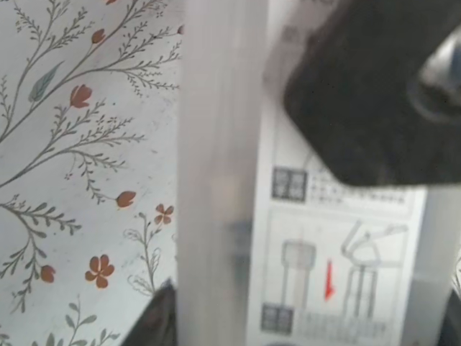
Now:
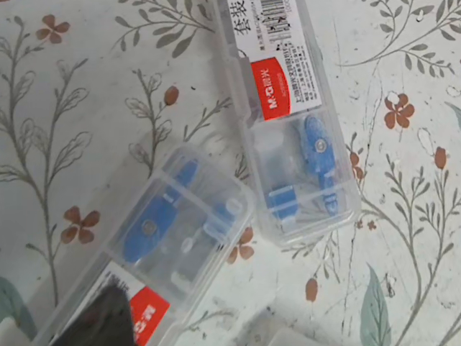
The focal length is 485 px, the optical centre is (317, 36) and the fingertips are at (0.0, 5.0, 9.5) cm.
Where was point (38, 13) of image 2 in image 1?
[152, 205]
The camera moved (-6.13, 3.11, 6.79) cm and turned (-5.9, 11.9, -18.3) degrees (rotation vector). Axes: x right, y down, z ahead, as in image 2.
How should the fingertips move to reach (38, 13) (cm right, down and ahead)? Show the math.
Same point in image 1: (152, 205)
Lens distortion: small, but non-square pixels can throw off triangulation
Estimated depth ≈ 20.2 cm
Right of the camera = (x - centre x) * depth / focal length = (38 - 317) * 20.2 / 485 = -11.6 cm
Down from the camera = (y - centre y) * depth / focal length = (13 - 36) * 20.2 / 485 = -1.0 cm
From the fingertips = (right, down, depth) - fingertips = (-11.6, -1.0, 20.2) - (0.0, 5.0, 9.5) = (-11.6, -6.0, 10.7) cm
Would the fingertips close on that exact spot? no
